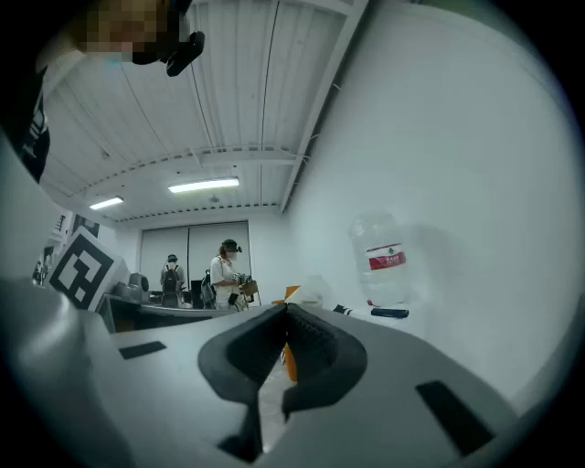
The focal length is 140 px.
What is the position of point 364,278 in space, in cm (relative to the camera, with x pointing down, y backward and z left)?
(22.1, -65.3, -38.3)

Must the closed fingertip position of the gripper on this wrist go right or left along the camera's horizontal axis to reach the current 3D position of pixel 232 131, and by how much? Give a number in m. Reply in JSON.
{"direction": "left", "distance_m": 0.750}

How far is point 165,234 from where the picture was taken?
122.74 inches

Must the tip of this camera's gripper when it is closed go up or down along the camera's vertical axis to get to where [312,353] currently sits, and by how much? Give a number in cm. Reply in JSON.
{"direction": "down", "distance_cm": 2.2}

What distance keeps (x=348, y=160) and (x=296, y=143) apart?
3.658ft

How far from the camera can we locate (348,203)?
1190mm

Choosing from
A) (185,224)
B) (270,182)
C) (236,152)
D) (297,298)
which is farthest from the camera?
(185,224)

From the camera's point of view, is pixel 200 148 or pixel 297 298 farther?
pixel 200 148

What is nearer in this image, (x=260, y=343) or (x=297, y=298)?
(x=260, y=343)

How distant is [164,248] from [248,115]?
387.3 cm

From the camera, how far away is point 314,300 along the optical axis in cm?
11.5

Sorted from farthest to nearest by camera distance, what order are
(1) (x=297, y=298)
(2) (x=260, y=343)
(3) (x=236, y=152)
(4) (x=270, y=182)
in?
(4) (x=270, y=182) → (3) (x=236, y=152) → (1) (x=297, y=298) → (2) (x=260, y=343)

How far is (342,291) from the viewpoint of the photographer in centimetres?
135.1

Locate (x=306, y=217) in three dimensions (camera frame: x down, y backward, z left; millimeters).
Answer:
(-312, -2264, -267)

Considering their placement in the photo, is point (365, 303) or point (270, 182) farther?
point (270, 182)

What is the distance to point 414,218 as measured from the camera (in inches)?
23.58

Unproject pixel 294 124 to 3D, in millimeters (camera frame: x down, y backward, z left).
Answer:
(-1462, -1529, -56)

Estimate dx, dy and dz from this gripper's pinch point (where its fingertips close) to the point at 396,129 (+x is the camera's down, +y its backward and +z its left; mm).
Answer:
(-703, -487, -651)

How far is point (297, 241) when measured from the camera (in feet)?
9.351

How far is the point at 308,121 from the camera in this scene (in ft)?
4.357

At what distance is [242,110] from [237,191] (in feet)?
5.960

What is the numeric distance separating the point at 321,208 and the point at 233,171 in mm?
1685

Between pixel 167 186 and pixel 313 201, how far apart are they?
9.197 feet

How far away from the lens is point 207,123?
4.147 ft

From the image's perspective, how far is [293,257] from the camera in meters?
3.168

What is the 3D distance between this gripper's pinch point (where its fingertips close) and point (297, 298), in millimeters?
19

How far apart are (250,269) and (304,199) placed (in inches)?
80.70
